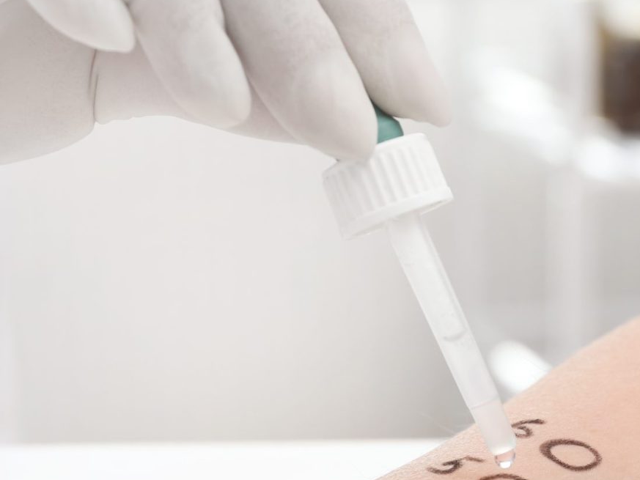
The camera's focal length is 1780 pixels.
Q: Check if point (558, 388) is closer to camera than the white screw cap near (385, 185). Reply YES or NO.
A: NO.
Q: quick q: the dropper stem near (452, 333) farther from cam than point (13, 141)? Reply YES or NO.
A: NO.
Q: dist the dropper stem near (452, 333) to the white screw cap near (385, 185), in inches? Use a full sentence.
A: As the crow flies, the dropper stem near (452, 333) to the white screw cap near (385, 185) is 1.3 inches.
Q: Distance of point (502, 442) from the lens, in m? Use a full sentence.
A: Along the camera's viewing axis, point (502, 442) is 0.331 meters out.
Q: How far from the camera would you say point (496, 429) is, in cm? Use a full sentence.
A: Point (496, 429) is at a depth of 33.1 centimeters.
